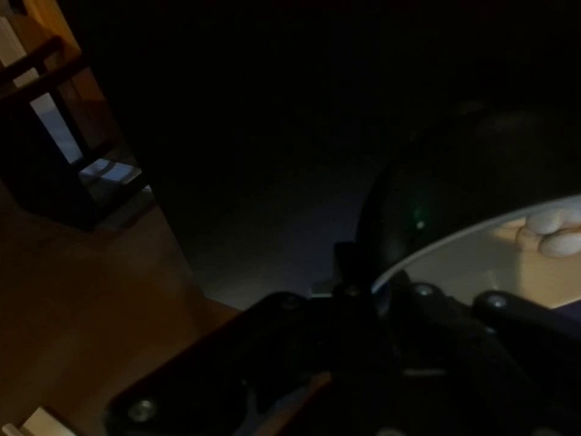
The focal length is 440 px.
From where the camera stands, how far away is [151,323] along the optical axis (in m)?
1.306

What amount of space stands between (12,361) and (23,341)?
0.224 ft

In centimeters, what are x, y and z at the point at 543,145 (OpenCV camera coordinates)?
(7.0, -2.0, 12.4)

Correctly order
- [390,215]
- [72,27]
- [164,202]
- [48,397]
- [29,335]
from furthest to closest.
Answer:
1. [29,335]
2. [48,397]
3. [164,202]
4. [72,27]
5. [390,215]

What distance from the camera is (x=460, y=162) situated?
13.0 centimetres

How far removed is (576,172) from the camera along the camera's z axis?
11.6 cm

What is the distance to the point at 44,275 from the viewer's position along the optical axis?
5.016 feet

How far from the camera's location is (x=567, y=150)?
122 mm

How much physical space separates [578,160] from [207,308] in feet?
4.205

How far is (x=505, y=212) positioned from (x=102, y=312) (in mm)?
1437

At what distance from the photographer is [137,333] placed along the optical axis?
1285 mm

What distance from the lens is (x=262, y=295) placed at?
1.448 ft

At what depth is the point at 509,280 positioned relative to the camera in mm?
199

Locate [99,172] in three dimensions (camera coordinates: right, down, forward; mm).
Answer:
(-889, -213, 2059)

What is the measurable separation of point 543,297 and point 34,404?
1.316m

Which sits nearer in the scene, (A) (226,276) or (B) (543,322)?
(B) (543,322)

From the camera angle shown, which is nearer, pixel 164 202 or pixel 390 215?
pixel 390 215

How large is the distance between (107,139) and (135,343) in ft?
3.601

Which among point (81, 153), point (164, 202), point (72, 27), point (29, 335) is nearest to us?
point (72, 27)

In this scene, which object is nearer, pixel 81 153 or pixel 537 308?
pixel 537 308

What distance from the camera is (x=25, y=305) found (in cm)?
142.9

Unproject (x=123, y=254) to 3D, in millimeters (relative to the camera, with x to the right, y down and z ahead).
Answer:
(-597, 131, 1575)

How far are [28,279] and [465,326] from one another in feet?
5.619
